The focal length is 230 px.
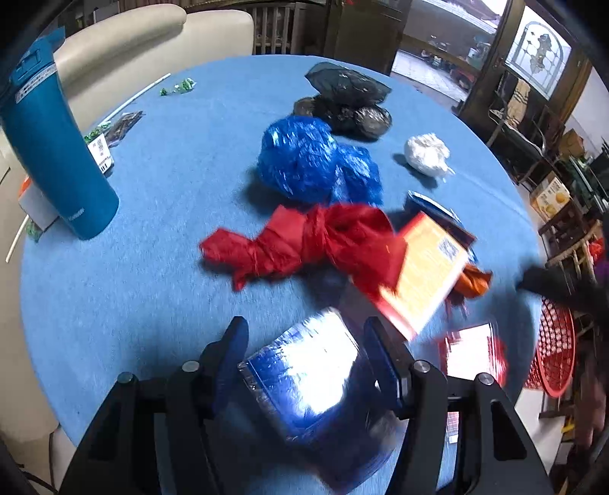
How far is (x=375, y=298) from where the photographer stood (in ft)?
0.40

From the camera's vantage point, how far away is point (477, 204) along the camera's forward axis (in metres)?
0.24

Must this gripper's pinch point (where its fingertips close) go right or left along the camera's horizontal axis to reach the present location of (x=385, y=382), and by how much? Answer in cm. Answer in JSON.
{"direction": "right", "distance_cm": 3.1}

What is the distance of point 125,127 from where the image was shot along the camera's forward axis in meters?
0.25

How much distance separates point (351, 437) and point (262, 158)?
21.5 cm

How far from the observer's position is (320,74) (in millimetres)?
201

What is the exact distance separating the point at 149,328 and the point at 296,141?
0.18 metres

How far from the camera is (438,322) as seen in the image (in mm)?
161

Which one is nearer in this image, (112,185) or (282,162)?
(282,162)

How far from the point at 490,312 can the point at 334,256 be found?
0.574 ft

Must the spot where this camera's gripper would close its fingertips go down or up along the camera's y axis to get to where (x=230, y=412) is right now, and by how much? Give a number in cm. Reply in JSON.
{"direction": "down", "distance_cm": 6.5}

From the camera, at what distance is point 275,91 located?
0.32m

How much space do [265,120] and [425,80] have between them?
3576 mm

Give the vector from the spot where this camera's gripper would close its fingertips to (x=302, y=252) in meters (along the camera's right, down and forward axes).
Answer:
(-0.001, -0.042, 0.023)

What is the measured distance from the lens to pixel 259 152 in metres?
0.24

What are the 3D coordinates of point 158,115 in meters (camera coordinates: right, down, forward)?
(-0.248, -0.252, 0.280)

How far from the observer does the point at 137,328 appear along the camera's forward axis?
143 mm

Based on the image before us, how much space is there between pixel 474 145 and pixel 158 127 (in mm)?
573

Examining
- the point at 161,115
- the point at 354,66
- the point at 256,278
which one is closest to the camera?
the point at 256,278

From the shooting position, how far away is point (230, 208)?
19.9 cm

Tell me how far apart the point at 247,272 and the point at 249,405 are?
0.303 ft

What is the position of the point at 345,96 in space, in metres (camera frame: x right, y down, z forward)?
(0.048, -0.193, 0.218)

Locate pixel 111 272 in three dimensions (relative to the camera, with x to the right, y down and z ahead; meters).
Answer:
(-0.178, 0.008, 0.160)

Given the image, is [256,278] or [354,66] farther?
[354,66]

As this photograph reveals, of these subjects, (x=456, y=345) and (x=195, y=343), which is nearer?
(x=456, y=345)

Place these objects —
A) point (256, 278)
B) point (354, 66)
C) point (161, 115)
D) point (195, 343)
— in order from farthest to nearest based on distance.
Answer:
point (354, 66) > point (161, 115) > point (256, 278) > point (195, 343)

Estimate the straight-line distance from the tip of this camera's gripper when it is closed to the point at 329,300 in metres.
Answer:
0.04
